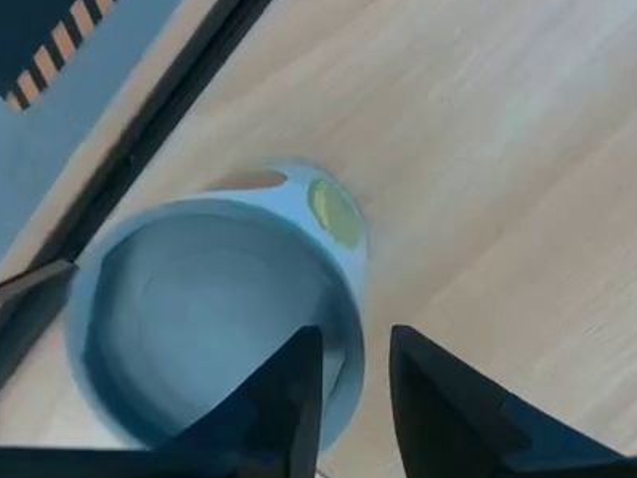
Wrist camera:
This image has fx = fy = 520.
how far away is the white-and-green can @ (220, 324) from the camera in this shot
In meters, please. 0.120 m
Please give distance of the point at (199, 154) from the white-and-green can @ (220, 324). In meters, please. 0.086 m
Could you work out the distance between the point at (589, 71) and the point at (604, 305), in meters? 0.080 m
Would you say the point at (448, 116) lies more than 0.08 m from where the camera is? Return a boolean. true
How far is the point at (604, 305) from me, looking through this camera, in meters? 0.184 m
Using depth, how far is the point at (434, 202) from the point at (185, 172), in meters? 0.089 m
